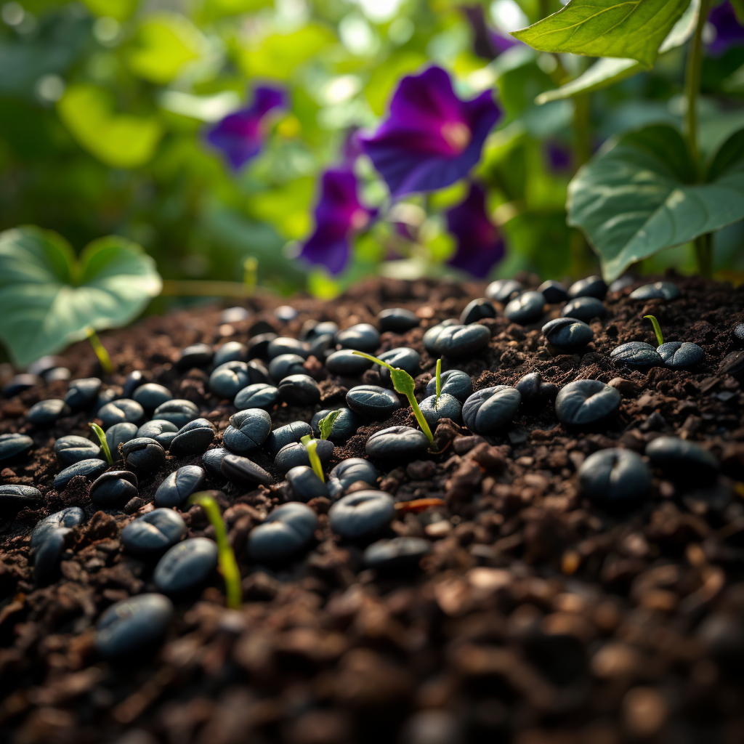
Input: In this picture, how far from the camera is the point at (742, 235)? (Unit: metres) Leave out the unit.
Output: 0.315
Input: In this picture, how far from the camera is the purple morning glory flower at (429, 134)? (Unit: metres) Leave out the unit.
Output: 0.276
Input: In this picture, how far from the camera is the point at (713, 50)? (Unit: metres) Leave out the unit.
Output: 0.296
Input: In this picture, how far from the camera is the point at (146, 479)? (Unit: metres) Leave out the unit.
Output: 0.180
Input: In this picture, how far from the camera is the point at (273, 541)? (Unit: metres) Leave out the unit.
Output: 0.143
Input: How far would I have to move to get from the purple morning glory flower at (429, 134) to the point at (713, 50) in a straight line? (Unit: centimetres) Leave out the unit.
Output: 11.9
